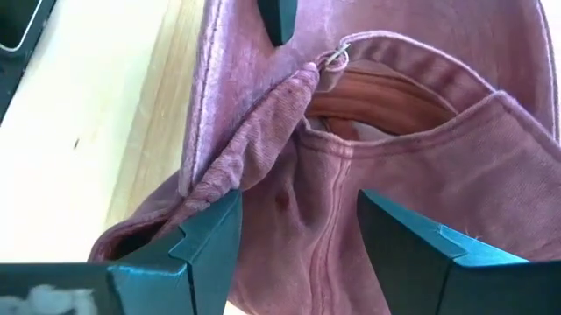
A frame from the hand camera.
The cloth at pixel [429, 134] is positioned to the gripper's right.
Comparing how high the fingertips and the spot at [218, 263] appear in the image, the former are higher.
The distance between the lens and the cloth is 12.4 cm.
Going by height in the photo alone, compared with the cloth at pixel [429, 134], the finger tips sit lower.
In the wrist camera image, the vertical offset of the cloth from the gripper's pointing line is 2.2 cm up.
